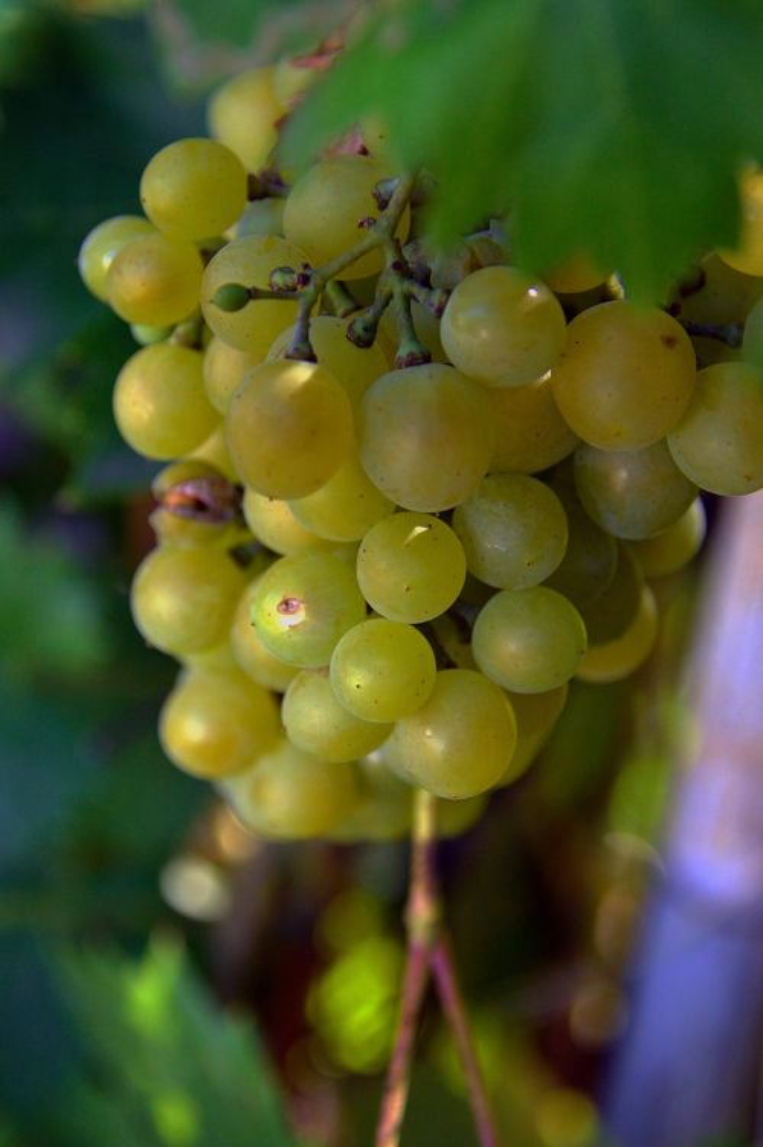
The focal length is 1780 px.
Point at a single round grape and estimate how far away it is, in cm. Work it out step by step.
Location: (624, 375)
Endpoints: (600, 449), (647, 308)
Size in pixels = √((647 − 600)² + (449 − 308)²) = 149 px
True size ≈ 1.9 cm
Distance from the camera = focal length × true size ÷ size in pixels = 1780 × 1.9 ÷ 149 = 22.7 cm
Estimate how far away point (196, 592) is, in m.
0.280
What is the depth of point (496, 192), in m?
0.197
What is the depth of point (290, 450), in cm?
22.4
